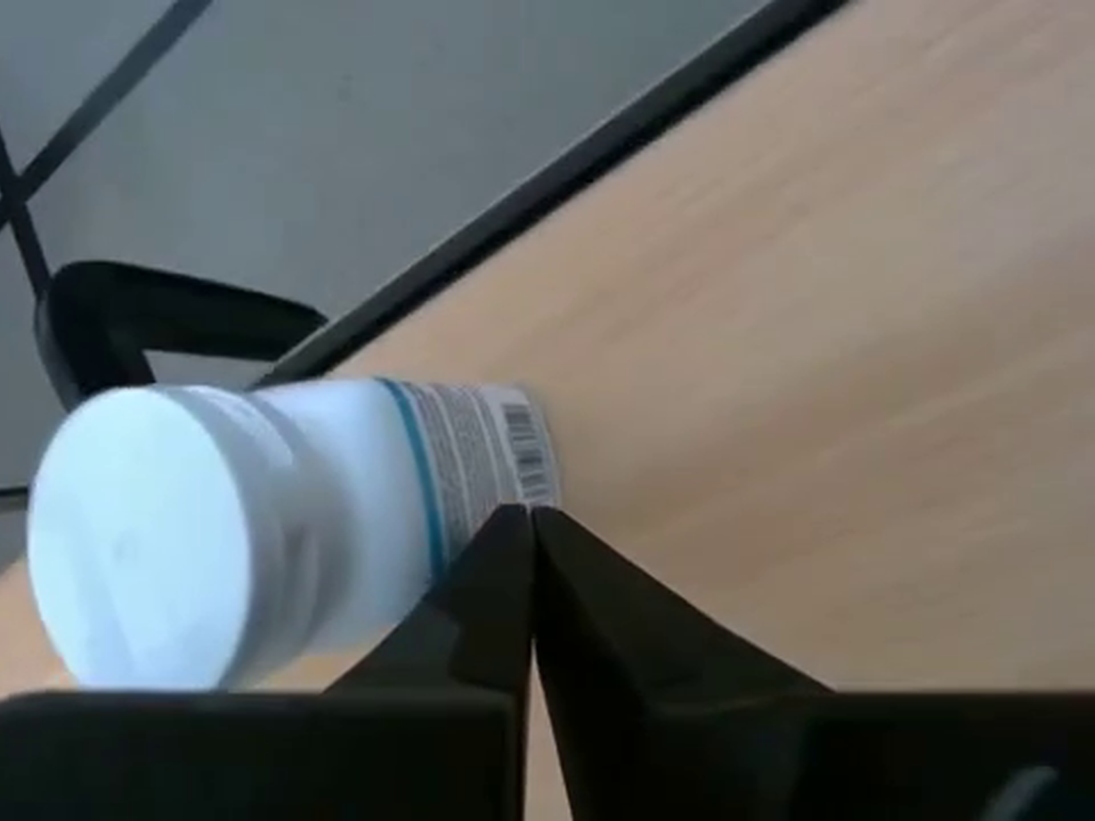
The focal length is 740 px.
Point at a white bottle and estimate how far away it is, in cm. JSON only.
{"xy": [252, 521], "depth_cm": 8.0}
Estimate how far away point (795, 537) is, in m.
0.127
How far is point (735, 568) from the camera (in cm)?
13.1
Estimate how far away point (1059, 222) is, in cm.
11.0
